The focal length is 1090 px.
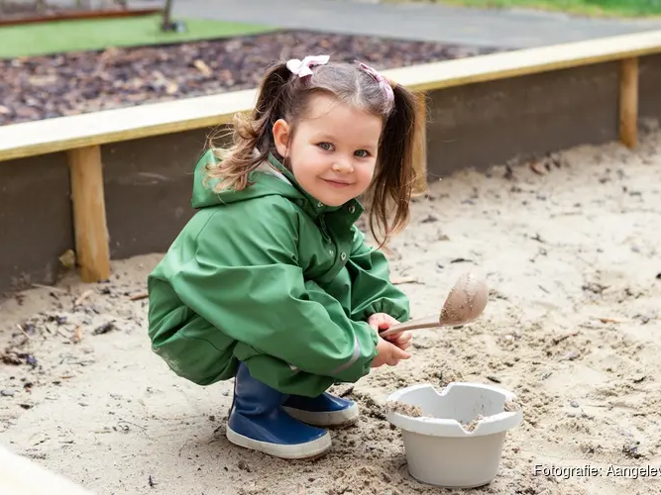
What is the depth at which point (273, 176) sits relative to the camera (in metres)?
2.24

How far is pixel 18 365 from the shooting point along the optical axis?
285cm

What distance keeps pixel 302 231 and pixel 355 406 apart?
502mm

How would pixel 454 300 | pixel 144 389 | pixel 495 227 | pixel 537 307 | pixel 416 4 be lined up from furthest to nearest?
1. pixel 416 4
2. pixel 495 227
3. pixel 537 307
4. pixel 144 389
5. pixel 454 300

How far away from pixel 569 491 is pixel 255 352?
677 millimetres

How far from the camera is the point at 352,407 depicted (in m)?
2.49

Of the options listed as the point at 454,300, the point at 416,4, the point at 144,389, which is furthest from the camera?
the point at 416,4

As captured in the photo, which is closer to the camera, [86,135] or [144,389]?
[144,389]

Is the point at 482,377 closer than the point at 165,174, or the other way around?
the point at 482,377

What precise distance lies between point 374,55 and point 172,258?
482cm

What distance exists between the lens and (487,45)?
698 centimetres

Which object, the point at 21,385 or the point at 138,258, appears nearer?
the point at 21,385

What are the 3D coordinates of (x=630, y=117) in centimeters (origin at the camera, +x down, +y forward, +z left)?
(-60, 504, -139)

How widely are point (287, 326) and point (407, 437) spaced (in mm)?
352

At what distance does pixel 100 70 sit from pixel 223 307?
4.77 meters

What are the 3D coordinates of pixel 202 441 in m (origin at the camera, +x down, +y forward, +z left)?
(0.43, 2.41, 0.28)

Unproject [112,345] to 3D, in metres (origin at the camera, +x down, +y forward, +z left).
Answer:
(0.27, 2.99, 0.60)

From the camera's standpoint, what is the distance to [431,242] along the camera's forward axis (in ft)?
12.6

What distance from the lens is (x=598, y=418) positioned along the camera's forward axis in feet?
8.14

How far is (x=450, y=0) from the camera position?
966cm

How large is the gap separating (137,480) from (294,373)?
0.40 metres

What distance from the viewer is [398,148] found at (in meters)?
2.40

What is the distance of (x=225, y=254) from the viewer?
6.97ft
